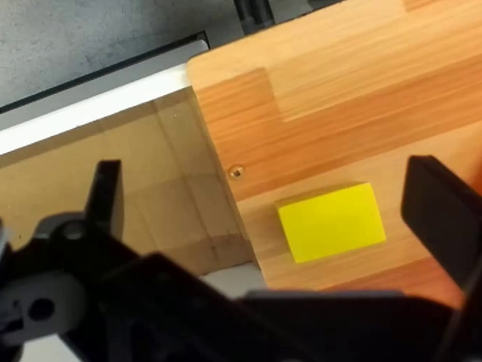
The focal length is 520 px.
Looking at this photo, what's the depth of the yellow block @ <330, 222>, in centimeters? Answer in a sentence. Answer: From the lens, the yellow block @ <330, 222> is about 26.9cm away.
